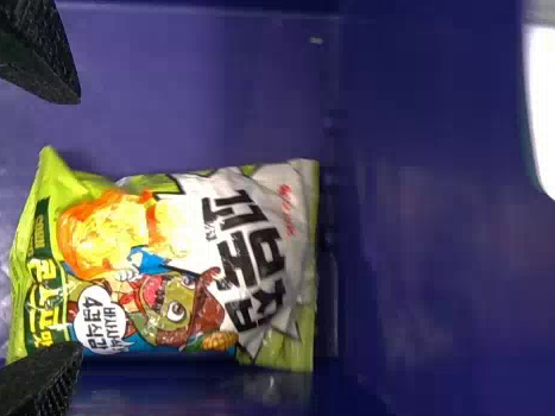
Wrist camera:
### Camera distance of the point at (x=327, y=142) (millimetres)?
Depth: 416 millimetres.

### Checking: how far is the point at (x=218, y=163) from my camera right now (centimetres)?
Estimated at 40.3 centimetres.

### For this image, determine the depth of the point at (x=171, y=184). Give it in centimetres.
Somewhere near 35.4 centimetres.

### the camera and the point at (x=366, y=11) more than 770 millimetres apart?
no

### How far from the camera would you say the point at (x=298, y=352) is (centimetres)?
I'd estimate 36.5 centimetres.

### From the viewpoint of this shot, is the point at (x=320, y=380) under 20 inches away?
yes

